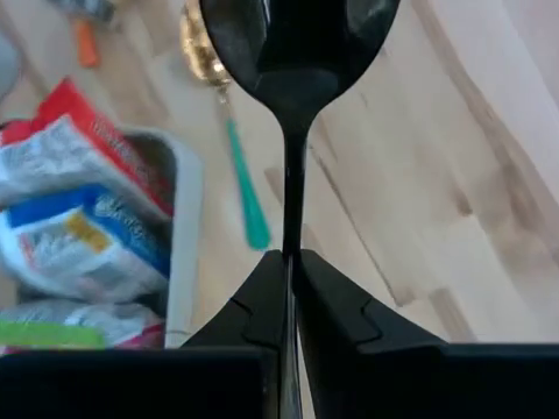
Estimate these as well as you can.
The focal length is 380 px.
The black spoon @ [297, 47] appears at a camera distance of 0.090 m.
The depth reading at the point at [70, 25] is 0.317 m.
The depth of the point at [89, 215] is 0.238 m.
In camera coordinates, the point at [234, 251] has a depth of 0.327 m.
